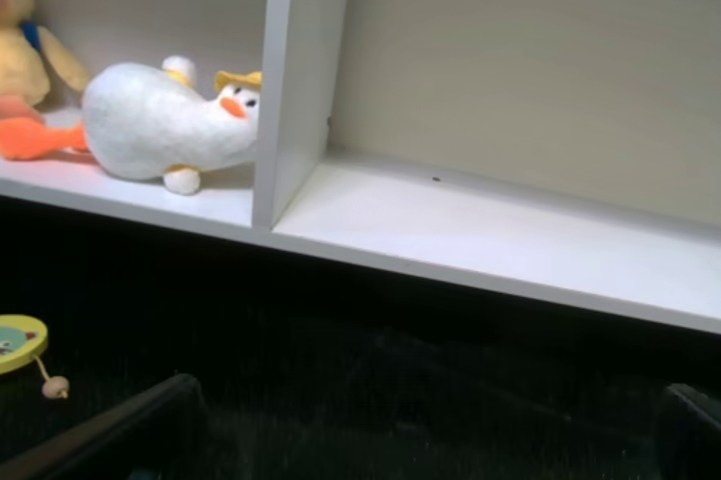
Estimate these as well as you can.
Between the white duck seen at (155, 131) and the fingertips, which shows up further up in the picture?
The white duck seen at (155, 131) is further up in the picture.
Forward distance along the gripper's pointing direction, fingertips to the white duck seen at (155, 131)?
Something like 20.7 centimetres.
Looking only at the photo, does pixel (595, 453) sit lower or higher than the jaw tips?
Pixel (595, 453) is lower in the photo.
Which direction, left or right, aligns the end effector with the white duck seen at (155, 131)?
From what I can see, left.
